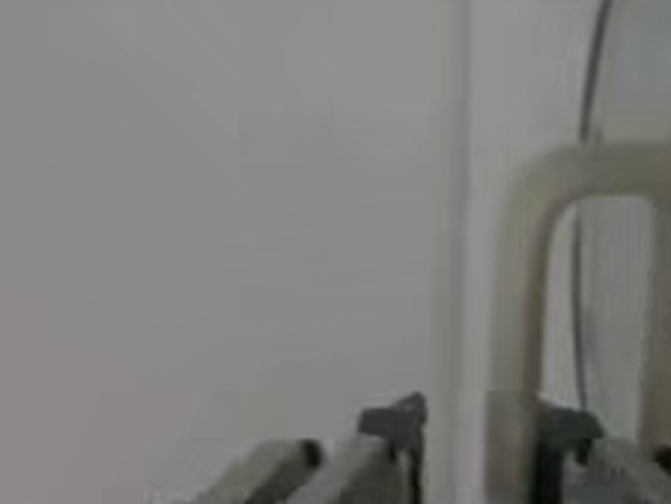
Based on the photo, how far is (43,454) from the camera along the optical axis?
1.868 ft

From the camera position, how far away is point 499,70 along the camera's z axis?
1.454ft

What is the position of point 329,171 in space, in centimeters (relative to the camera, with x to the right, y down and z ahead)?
(-0.2, -4.4, 52.9)

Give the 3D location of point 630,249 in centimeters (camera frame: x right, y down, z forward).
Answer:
(9.0, -0.1, 29.1)

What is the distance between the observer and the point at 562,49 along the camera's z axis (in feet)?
1.161

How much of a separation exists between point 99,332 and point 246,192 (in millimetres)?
111

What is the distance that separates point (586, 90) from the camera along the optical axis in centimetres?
31.6

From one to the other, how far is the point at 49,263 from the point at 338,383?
0.170 meters

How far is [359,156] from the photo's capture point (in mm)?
528

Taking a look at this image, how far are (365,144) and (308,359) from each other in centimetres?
12.7

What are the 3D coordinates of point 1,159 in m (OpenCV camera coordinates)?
(-0.168, -0.048, 0.516)

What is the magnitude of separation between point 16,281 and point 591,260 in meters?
0.329

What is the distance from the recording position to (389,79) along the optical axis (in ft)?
1.690

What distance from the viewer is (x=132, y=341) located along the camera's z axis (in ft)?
1.812

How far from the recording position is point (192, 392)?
564 mm

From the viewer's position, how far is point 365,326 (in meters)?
0.559
